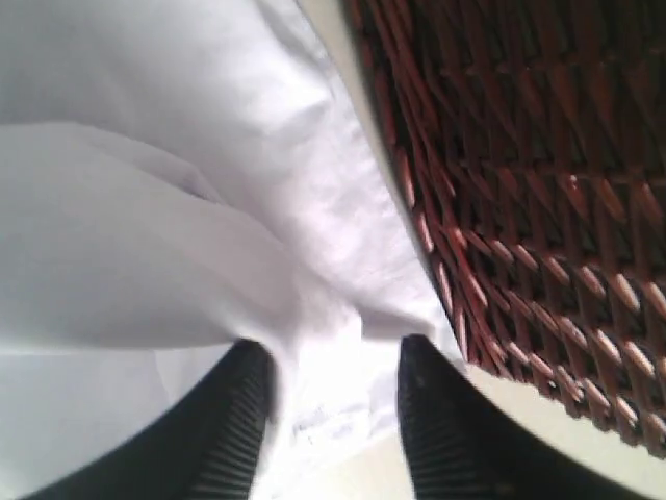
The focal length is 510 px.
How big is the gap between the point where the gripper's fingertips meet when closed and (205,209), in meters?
0.099

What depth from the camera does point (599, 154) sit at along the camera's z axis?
0.551 feet

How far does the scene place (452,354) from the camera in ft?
1.041

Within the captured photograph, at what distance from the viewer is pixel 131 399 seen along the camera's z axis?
0.669ft

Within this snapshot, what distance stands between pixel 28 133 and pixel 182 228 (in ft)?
0.189

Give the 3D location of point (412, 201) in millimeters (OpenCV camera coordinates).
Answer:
(43, -15, 268)

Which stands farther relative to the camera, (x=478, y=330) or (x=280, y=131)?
(x=478, y=330)

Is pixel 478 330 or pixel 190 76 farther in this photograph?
pixel 478 330

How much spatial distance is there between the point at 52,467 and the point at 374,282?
0.165 m

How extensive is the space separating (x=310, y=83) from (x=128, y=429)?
16.8cm

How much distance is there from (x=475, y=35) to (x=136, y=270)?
0.478 ft

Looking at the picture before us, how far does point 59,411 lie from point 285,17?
18.6cm

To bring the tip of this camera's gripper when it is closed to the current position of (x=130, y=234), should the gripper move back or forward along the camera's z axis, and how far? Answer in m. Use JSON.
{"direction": "forward", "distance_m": 0.055}

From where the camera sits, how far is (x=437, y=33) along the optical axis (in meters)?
0.203

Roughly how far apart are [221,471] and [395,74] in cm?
19.3

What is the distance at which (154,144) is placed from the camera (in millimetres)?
199

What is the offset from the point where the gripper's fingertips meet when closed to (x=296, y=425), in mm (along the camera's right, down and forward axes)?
(-17, 64, 134)

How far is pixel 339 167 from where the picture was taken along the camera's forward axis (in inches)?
10.13

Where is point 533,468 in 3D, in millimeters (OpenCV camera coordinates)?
(26, 31, 68)

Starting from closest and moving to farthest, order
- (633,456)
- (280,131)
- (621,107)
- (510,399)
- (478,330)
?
(621,107), (280,131), (478,330), (510,399), (633,456)

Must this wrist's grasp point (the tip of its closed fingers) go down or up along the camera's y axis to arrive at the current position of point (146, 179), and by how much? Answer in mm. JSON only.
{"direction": "up", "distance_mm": 50}

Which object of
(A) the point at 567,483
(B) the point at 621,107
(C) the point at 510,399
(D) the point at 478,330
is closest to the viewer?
(A) the point at 567,483

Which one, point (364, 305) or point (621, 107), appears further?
point (364, 305)

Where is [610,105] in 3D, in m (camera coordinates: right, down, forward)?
(0.085, -0.038, 0.158)

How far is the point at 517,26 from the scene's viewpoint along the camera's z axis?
0.566 feet

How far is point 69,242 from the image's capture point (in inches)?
6.54

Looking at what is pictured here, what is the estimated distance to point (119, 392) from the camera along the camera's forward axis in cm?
20.1
